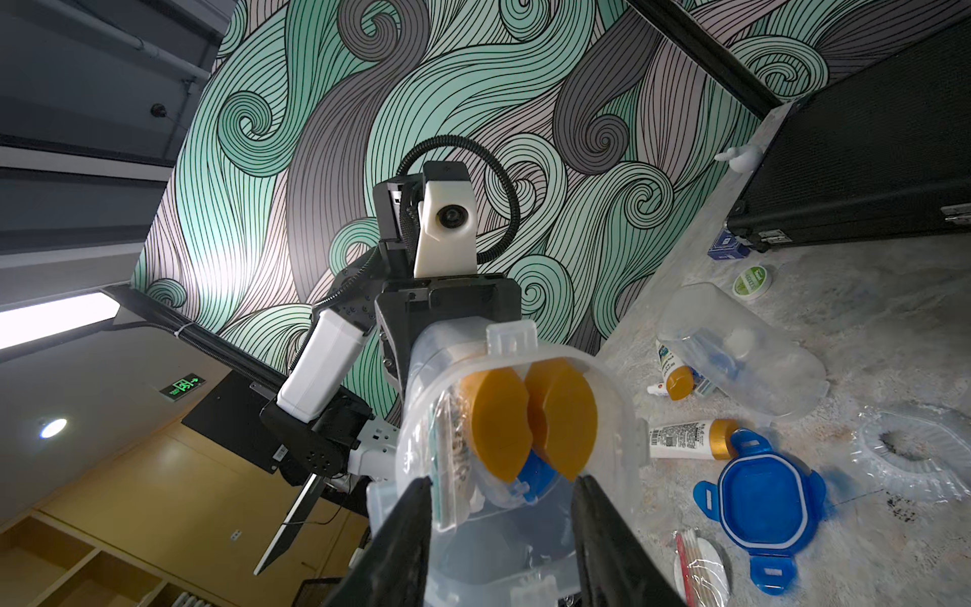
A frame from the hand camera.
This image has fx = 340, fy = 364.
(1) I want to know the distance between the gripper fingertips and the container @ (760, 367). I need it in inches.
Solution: 13.5
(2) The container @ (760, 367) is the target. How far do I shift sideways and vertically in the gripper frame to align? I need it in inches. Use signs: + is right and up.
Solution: [9.9, -4.4]
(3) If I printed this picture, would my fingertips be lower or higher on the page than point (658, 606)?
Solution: higher
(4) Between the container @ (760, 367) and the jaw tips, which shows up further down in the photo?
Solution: the jaw tips
